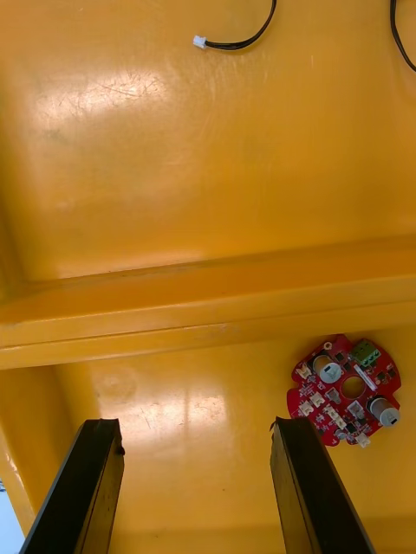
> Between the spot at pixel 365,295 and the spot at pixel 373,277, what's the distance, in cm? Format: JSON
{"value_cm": 1.1}
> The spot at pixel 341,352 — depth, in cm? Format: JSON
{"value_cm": 25.9}
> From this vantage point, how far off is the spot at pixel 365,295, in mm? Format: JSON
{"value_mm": 185}
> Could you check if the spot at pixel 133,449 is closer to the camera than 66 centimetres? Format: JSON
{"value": true}
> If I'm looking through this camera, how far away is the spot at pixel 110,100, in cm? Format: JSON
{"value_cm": 22.0}
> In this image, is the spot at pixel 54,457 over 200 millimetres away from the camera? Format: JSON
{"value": true}
